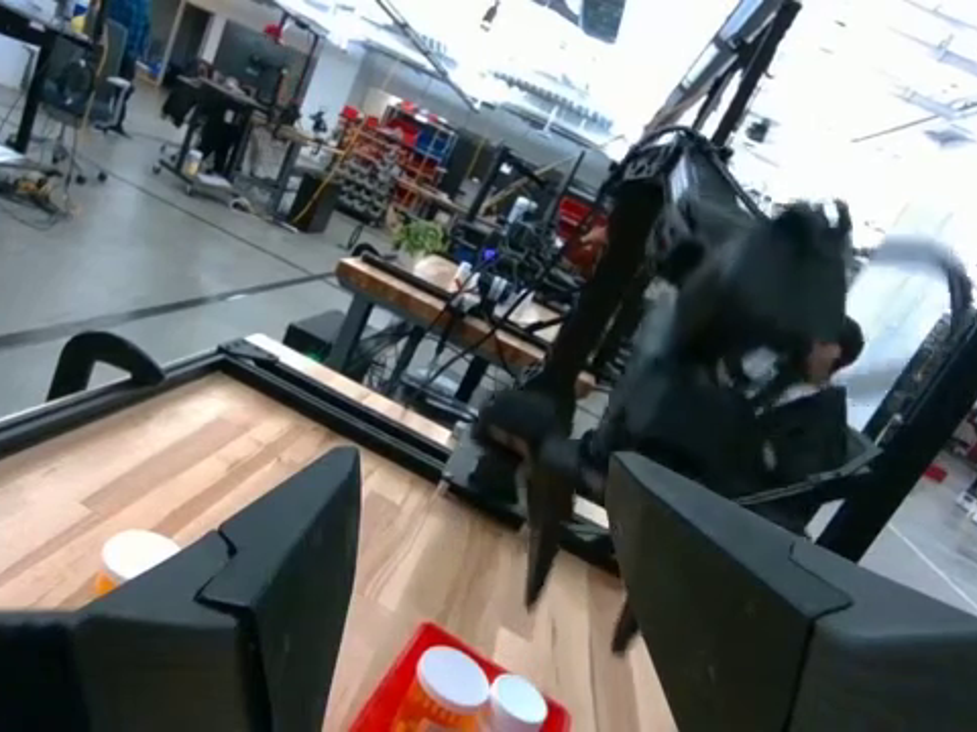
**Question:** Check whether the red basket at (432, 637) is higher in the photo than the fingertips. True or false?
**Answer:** False.

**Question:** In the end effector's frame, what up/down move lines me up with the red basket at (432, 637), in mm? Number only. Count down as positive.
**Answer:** 261

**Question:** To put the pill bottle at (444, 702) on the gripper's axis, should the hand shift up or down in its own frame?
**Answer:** down

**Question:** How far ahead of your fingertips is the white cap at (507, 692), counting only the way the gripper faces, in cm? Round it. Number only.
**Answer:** 21

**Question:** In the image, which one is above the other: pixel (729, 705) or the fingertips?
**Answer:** The fingertips.

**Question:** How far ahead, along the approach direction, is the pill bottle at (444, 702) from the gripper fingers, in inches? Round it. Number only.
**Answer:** 8

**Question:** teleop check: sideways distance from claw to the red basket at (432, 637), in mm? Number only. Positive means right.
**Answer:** -12

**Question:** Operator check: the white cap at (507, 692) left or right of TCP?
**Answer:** right

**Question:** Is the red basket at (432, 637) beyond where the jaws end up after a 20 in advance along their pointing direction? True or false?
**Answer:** False.

